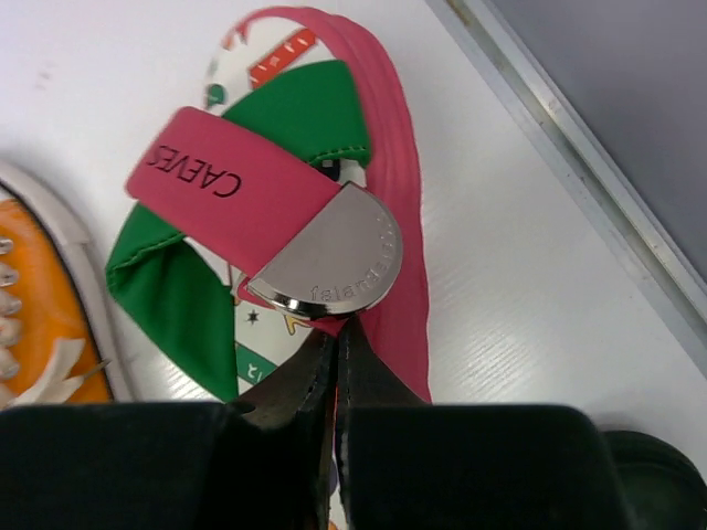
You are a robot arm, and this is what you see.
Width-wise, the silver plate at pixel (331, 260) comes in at 3.2 cm.
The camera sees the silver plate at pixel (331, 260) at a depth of 13.0 cm.
